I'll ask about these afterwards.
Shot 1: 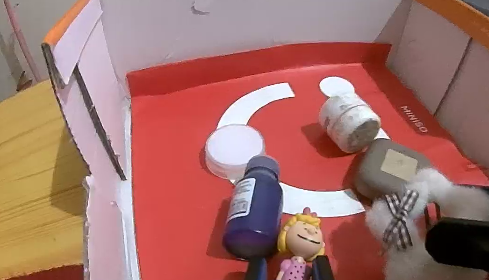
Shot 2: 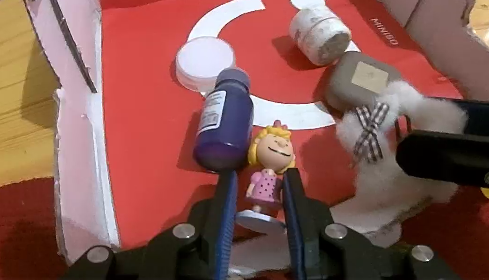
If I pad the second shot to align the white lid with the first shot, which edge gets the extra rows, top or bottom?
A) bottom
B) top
B

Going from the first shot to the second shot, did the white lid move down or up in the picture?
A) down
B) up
B

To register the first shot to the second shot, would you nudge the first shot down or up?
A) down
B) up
B

